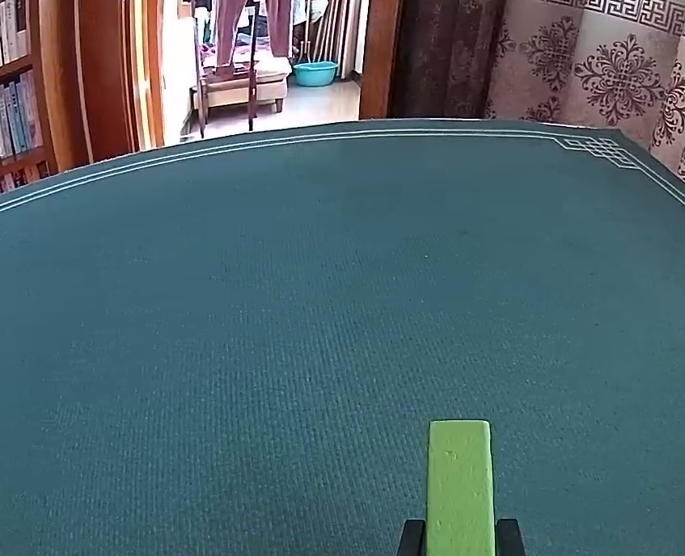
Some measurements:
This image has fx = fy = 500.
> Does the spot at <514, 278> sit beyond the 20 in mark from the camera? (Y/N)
N
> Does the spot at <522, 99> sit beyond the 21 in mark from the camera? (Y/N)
Y
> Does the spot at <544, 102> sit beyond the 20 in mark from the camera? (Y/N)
Y
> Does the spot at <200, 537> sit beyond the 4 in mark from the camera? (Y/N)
Y
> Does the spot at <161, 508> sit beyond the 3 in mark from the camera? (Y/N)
Y
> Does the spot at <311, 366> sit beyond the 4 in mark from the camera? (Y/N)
Y
